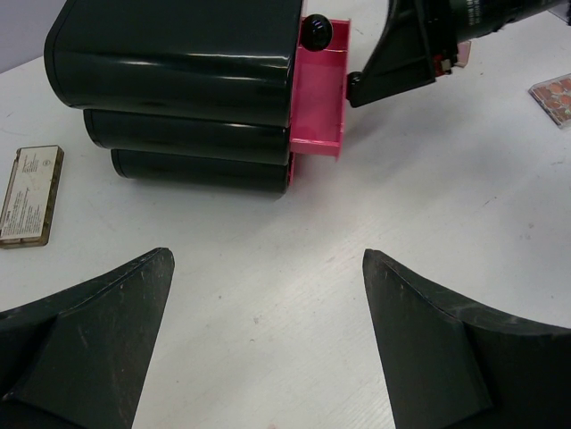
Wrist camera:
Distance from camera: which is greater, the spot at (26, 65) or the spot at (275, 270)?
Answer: The spot at (26, 65) lies farther out.
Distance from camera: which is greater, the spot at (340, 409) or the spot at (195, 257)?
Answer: The spot at (195, 257) lies farther out.
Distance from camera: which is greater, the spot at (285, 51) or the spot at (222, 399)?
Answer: The spot at (222, 399) lies farther out.
